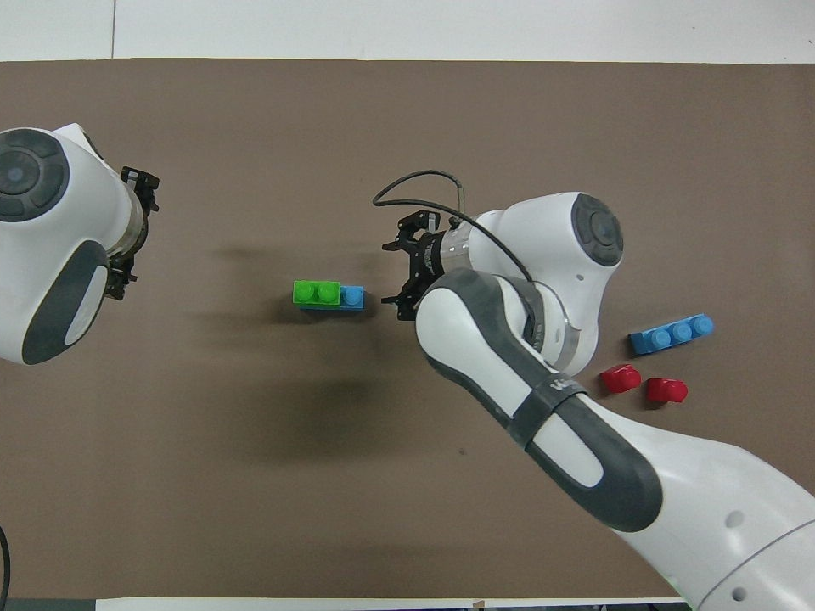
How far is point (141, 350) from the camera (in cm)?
84.8
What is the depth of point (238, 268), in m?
0.872
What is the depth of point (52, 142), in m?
0.408
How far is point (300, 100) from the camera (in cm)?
89.1
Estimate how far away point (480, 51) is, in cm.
90.1
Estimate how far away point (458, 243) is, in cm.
62.0
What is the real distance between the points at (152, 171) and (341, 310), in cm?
35.7
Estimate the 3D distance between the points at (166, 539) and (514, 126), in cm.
79.1
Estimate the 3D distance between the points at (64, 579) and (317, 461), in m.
0.386
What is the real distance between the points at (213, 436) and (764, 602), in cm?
66.9
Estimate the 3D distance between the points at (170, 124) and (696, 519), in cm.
83.0
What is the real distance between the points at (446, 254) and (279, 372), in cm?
33.6
